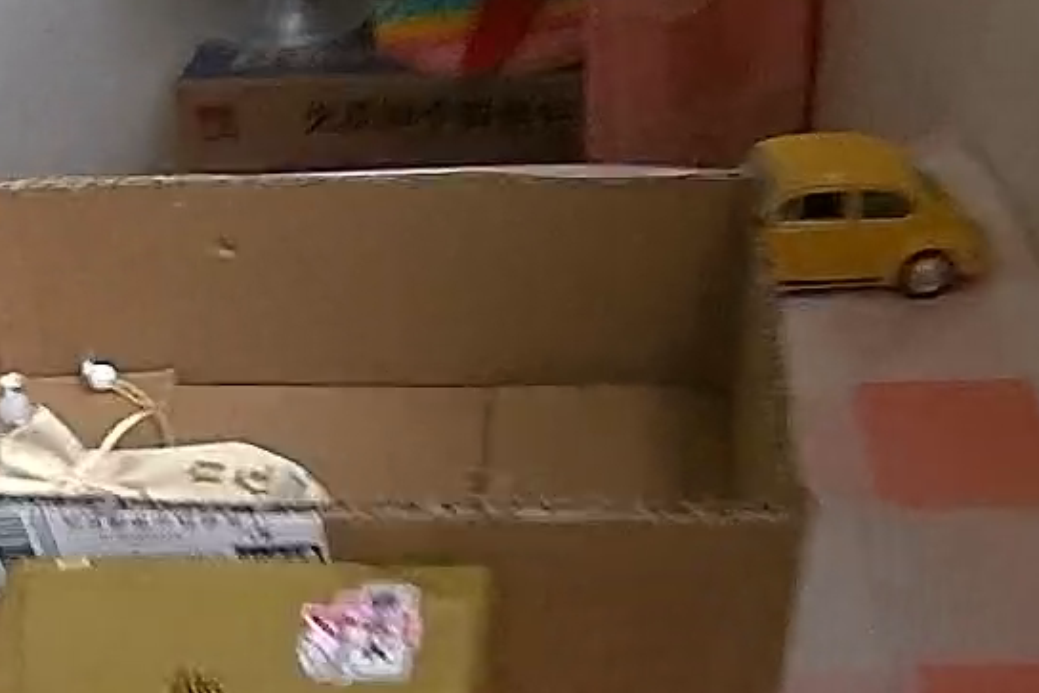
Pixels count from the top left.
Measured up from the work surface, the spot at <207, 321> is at 2.8 cm.
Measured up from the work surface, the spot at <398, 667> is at 5.9 cm.
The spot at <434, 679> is 5.8 cm above the work surface.
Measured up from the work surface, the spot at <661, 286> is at 3.8 cm.
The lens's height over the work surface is 23.1 cm.
